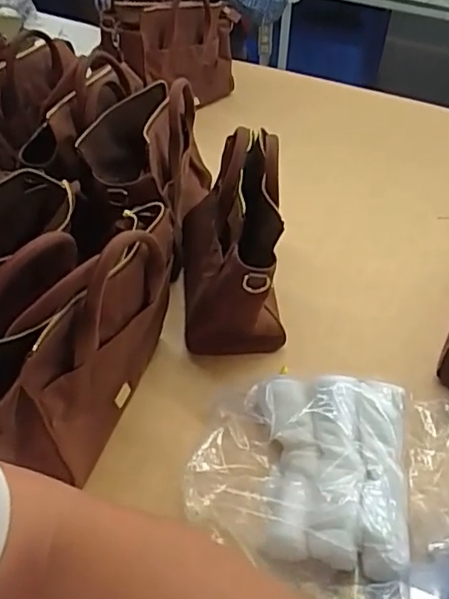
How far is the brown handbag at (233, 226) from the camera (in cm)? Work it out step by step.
Edges: (236, 127), (240, 354)
Actual size ≈ 28.5 cm
Apparent size = sqrt((240 - 236)^2 + (354 - 127)^2) = 227 px
Focal length ≈ 600 px
Distance = focal length * actual size / apparent size = 600 * 28.5 / 227 = 75.3 cm
